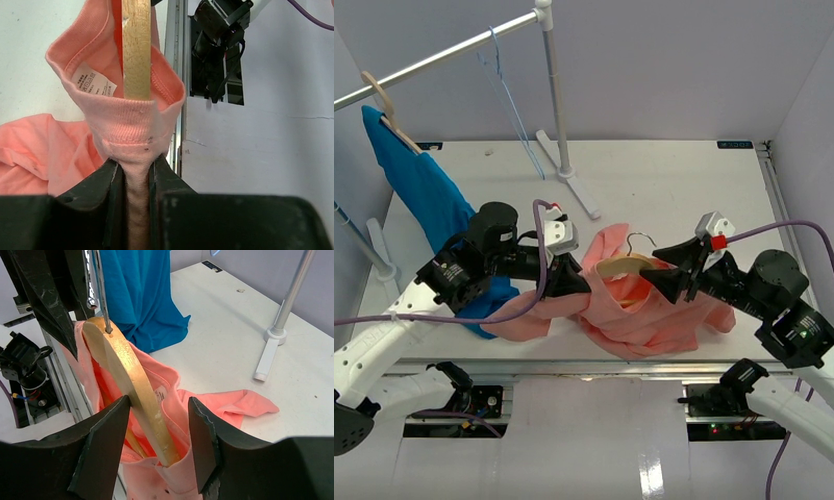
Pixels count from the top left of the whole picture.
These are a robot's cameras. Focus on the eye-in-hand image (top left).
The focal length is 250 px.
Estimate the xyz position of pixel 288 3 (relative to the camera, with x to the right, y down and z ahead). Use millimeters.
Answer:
(313, -317, 673)

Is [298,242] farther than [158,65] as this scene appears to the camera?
No

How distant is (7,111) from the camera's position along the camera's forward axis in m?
0.414

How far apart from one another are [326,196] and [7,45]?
66.4 centimetres

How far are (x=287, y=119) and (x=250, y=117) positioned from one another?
0.084 meters

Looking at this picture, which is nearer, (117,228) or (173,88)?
(117,228)

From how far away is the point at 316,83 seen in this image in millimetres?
591

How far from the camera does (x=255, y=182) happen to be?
464mm

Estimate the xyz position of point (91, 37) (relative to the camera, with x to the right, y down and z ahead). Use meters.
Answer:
(-0.051, -0.060, 0.169)

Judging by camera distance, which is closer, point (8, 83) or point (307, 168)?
point (8, 83)

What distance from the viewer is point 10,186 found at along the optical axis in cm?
35.6

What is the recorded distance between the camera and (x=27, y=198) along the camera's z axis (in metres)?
0.034

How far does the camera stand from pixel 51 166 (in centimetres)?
36.7

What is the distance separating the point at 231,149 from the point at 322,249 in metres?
0.458

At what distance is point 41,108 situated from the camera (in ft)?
1.407

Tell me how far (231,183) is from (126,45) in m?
0.398

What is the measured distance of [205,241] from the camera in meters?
0.031
